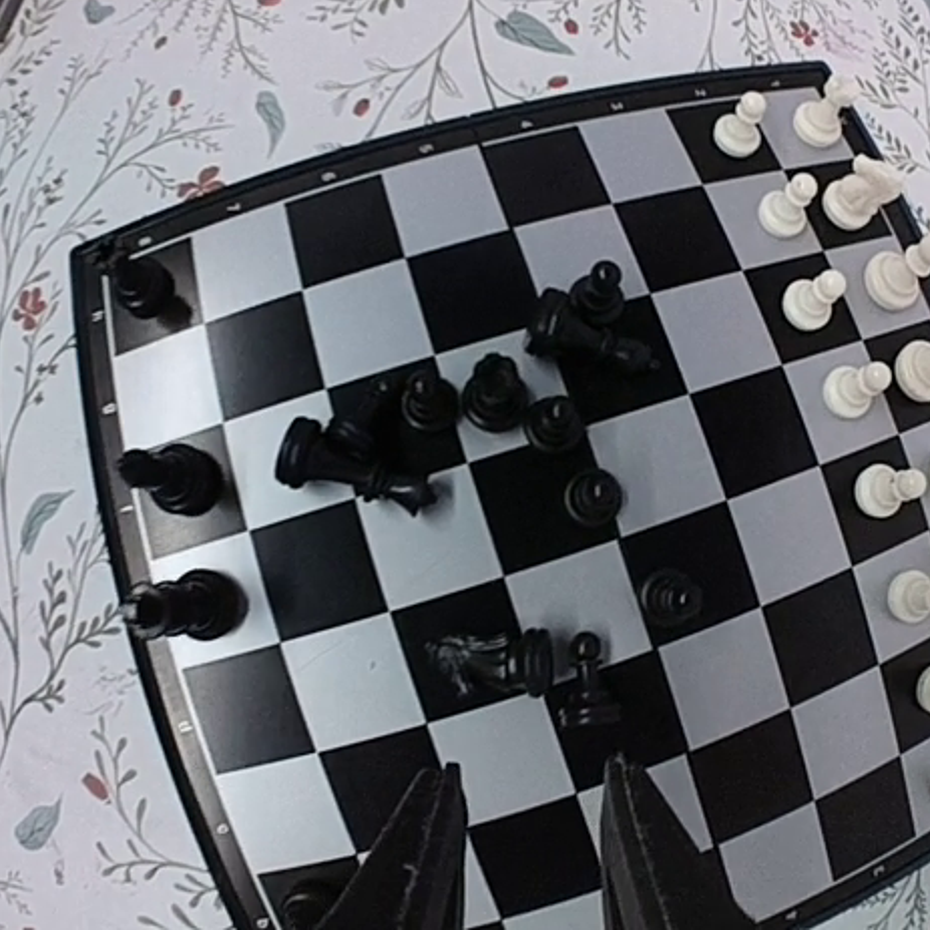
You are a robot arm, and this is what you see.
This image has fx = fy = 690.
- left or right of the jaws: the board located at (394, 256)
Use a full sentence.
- Aligning the TCP with the board requires a shift to the left.
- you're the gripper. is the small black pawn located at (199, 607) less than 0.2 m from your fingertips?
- yes
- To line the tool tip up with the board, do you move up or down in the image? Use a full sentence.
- To point straight at the board, the robot's hand shifts in its camera picture up.
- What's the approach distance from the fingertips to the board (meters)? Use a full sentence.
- The fingertips would draw level with the board after a forward move of 0.135 m.
